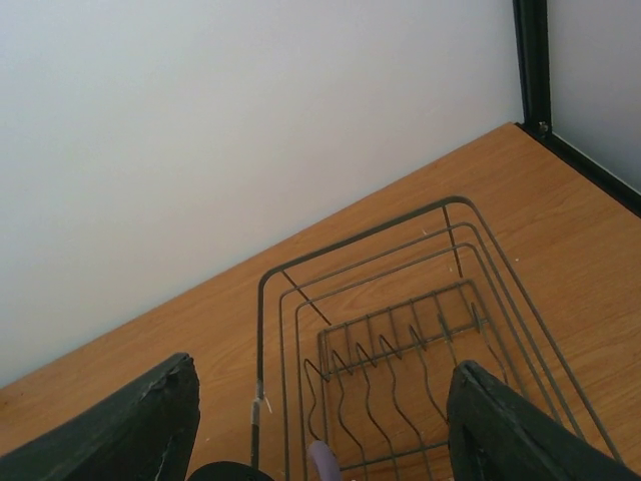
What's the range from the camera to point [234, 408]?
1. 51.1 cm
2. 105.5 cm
1
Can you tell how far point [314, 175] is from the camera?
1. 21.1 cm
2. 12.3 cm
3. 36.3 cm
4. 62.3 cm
4
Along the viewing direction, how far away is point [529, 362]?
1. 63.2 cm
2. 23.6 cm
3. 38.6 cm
3
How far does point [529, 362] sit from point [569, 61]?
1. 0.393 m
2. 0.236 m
1
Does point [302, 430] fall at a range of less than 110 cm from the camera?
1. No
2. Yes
2
